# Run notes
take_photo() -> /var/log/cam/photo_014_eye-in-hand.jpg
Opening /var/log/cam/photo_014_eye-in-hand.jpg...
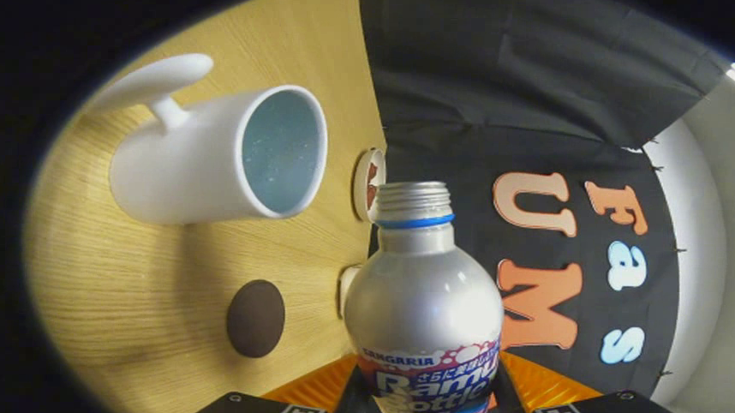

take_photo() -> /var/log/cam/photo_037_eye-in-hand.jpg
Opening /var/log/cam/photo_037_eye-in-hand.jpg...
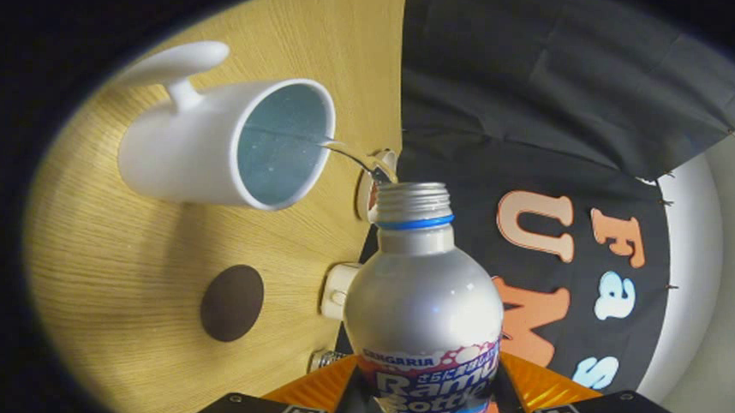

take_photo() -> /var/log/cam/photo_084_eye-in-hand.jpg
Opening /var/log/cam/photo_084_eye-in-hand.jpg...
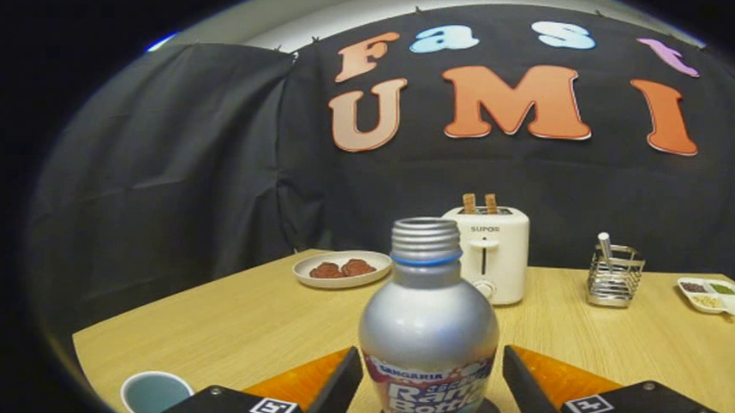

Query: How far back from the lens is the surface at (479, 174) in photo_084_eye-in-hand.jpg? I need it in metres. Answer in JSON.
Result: {"answer_m": 0.700}
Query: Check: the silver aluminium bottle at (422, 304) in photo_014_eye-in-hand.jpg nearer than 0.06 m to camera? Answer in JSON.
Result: {"answer": false}
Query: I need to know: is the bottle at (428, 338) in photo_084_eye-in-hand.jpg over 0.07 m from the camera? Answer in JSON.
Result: {"answer": true}
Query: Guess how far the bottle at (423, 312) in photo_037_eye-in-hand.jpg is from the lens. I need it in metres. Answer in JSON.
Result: {"answer_m": 0.084}
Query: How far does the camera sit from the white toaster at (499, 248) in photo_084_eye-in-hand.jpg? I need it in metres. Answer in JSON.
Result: {"answer_m": 0.359}
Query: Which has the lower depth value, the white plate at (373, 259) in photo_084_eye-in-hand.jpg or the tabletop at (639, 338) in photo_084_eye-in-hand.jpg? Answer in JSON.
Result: {"answer": "tabletop"}
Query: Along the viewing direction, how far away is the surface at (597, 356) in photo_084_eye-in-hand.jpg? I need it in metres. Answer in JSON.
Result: {"answer_m": 0.187}
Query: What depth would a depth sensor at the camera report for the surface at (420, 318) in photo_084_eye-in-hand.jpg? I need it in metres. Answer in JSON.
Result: {"answer_m": 0.106}
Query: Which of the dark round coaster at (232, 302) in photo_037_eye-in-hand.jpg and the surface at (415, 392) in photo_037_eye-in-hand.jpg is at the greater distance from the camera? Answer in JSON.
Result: {"answer": "dark round coaster at (232, 302) in photo_037_eye-in-hand.jpg"}
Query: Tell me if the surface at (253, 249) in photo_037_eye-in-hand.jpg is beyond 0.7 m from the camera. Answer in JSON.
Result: {"answer": false}
